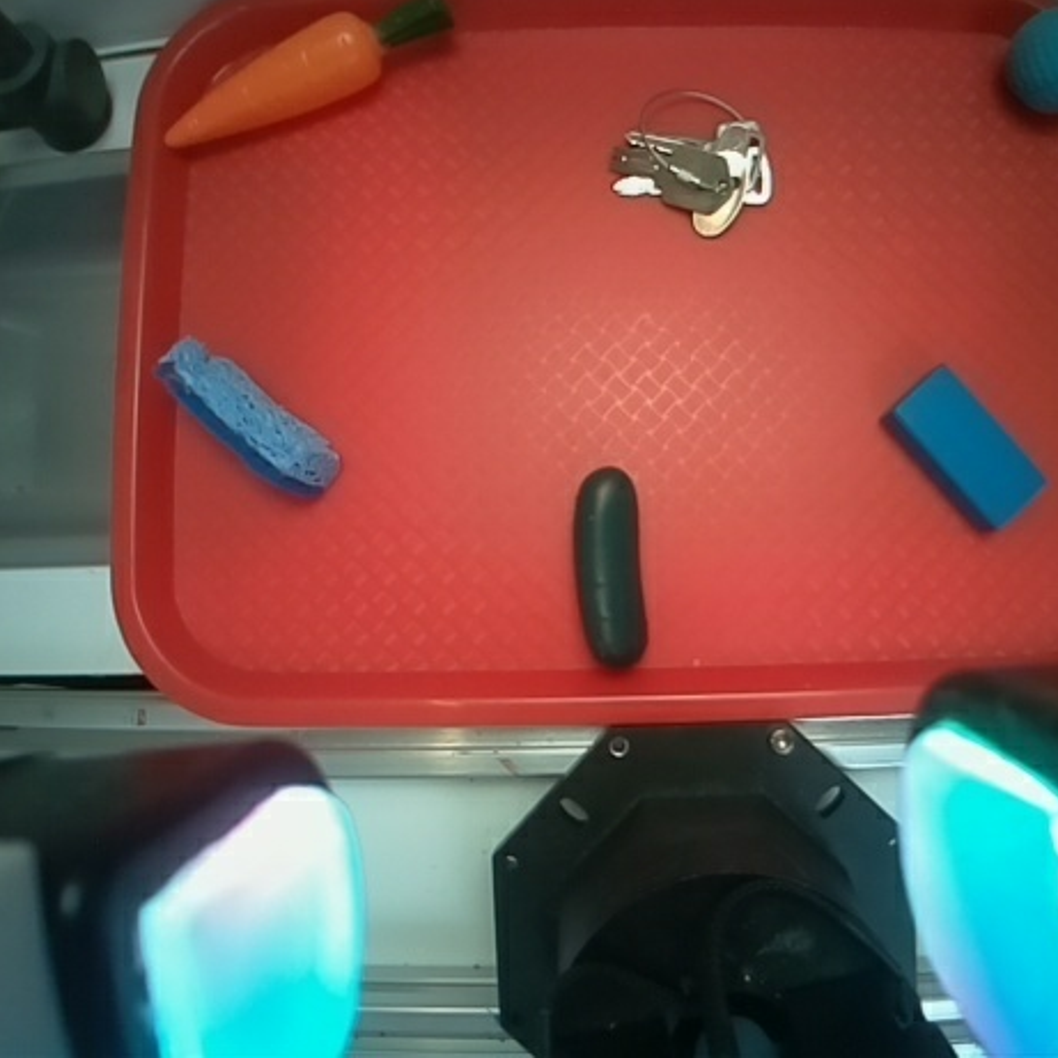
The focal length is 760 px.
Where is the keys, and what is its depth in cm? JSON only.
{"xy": [694, 168], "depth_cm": 30.2}
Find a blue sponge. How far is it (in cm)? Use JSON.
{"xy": [246, 416], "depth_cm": 27.0}
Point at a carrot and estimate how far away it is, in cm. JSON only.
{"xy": [285, 76], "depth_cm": 28.6}
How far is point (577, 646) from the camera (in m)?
0.288
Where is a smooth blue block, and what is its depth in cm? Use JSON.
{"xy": [967, 446], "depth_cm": 28.8}
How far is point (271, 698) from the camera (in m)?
0.273
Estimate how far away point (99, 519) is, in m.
0.289
